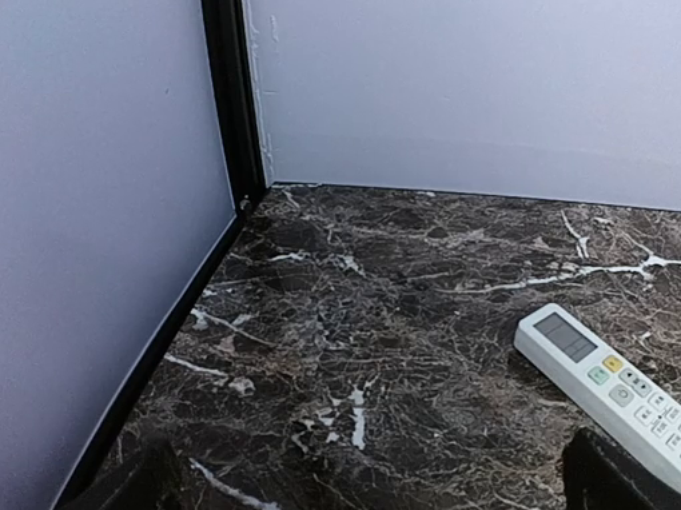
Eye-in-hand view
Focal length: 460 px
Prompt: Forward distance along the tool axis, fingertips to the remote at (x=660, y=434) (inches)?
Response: about 2.4 inches

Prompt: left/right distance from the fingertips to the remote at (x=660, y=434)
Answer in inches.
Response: right by 5.9 inches

